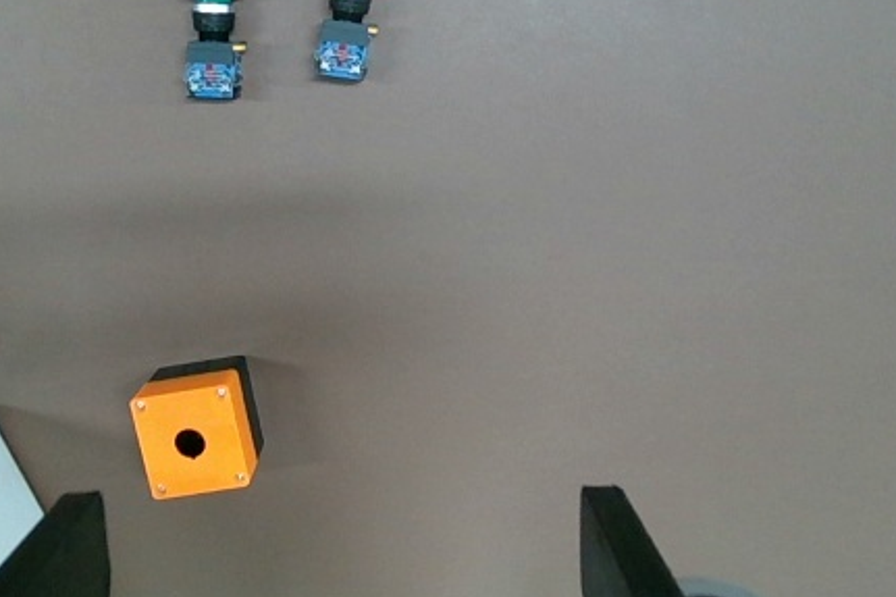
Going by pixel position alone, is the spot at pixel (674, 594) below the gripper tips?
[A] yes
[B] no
A

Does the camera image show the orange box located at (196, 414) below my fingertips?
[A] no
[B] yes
A

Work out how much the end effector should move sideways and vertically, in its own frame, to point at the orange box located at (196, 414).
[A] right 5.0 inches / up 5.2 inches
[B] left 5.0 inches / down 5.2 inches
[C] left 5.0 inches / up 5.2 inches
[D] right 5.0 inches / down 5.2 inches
B

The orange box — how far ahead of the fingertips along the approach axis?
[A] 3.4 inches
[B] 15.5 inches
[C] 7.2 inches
B

